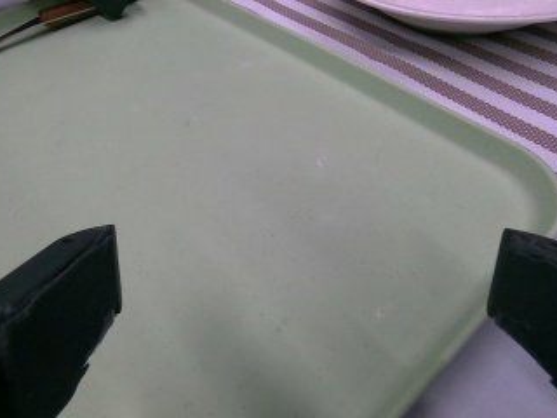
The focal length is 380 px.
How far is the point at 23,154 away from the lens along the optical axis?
0.204 metres

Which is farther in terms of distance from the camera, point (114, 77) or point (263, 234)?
point (114, 77)

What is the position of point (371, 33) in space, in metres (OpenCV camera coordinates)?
(0.062, -0.118, 0.255)

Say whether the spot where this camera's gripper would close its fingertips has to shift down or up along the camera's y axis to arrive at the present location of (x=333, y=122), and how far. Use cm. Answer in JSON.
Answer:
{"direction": "up", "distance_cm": 5.2}

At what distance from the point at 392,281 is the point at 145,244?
10.2cm

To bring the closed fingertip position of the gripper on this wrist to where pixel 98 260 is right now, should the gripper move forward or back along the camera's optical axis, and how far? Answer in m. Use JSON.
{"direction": "back", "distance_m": 0.037}

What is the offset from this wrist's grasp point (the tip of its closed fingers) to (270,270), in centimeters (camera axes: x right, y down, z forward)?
(-0.8, 1.8, 3.7)

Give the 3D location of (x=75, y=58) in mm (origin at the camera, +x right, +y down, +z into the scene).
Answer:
(-144, -107, 262)

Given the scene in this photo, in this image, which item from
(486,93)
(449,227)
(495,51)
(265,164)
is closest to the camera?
(449,227)

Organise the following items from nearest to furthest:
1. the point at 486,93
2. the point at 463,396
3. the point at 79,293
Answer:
the point at 79,293 < the point at 463,396 < the point at 486,93

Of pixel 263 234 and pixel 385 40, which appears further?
pixel 385 40

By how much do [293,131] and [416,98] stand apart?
2.52 inches

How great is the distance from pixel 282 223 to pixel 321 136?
57mm

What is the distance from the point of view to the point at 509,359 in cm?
12.6

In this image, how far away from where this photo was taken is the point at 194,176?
18.3 cm

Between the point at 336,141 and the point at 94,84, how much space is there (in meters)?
0.163

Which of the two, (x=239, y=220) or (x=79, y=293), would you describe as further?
(x=239, y=220)

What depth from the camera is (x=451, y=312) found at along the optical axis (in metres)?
0.135

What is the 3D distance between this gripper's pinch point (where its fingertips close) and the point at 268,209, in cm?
5.7

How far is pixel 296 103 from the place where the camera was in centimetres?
21.1

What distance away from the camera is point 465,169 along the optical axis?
17.4 centimetres

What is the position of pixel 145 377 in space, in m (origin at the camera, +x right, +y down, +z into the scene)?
(-0.046, 0.058, 0.128)

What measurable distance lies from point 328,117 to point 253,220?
7.5 centimetres

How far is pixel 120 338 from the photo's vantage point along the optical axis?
0.137m

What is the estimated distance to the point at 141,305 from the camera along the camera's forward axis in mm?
144

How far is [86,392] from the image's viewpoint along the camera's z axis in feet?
0.412

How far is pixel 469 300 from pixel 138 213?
141 mm
